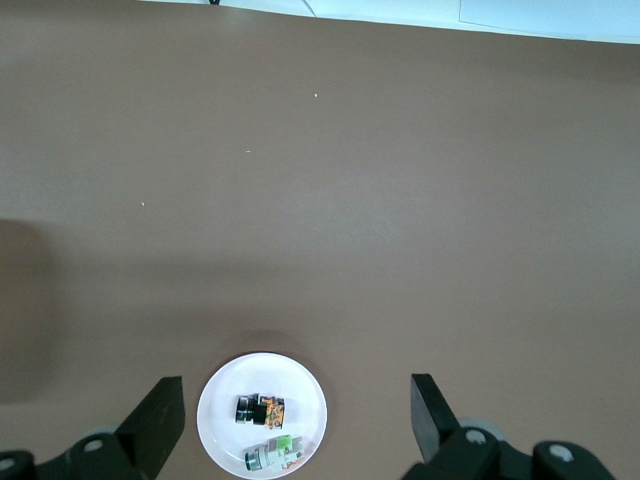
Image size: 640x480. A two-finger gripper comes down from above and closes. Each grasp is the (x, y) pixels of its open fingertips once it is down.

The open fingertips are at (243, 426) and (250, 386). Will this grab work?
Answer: Yes

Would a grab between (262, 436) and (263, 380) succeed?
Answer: Yes

